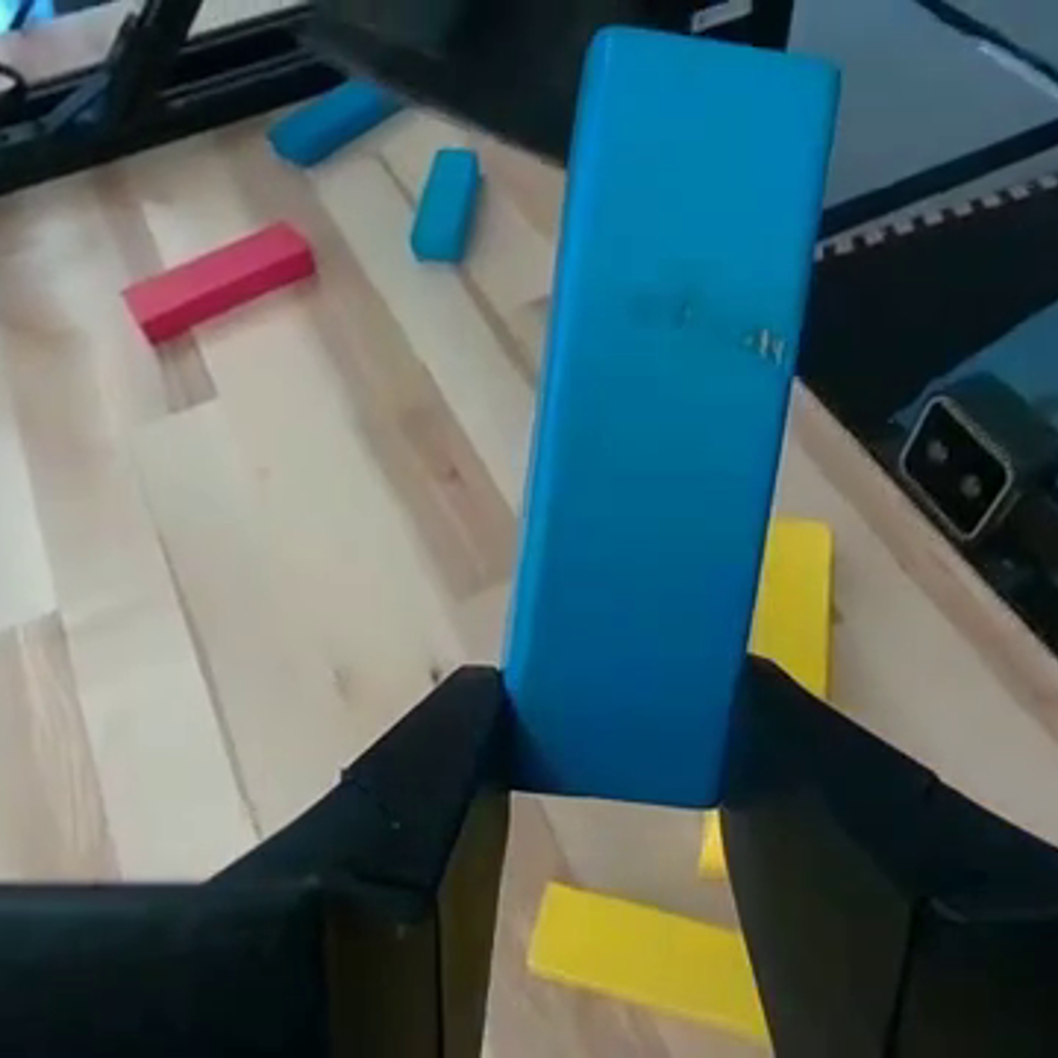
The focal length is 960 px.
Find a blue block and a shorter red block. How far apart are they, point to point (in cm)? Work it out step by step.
Blue block: pixel (703, 113), depth: about 9.1 cm
Shorter red block: pixel (265, 263), depth: about 46.0 cm
Gap in the image plane: about 17.0 cm
Depth gap = 46.0 - 9.1 = 36.9 cm
Distance = sqrt(gap in the image plane^2 + depth gap^2) = sqrt(17.0^2 + 36.9^2) = 40.6 cm
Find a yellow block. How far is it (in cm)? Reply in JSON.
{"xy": [618, 950], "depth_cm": 27.3}
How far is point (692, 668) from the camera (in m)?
0.096
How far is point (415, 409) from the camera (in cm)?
41.8
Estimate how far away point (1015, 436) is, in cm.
32.2
